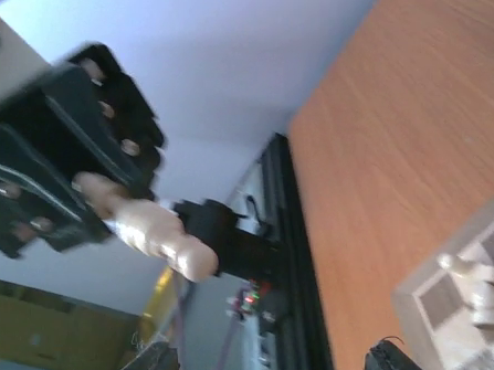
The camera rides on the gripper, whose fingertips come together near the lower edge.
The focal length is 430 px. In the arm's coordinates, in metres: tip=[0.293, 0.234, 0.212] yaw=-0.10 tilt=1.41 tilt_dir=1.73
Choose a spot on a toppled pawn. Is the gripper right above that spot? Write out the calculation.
Toppled pawn: pixel (479, 272)
Going straight down, the gripper lands: right of the picture
Gap right in the picture ≈ -0.029 m
Gap up in the picture ≈ 0.122 m
Picture right, in the arm's axes = (cos(yaw), sin(yaw)) = (cos(-0.10), sin(-0.10)) = (0.995, -0.100)
Picture up, in the arm's axes = (-sin(yaw), cos(yaw)) = (0.100, 0.995)
Move = gap right × picture right + gap up × picture up = -0.029 × (0.995, -0.100) + 0.122 × (0.100, 0.995) = (-0.017, 0.124) m
Goal = tip + move = (0.293, 0.234) + (-0.017, 0.124) = (0.276, 0.358) m
Distance to move = √((-0.017)² + 0.124²) = 0.125 m
Lined up (within 0.02 m)? 0.125 ≥ 0.02, so no
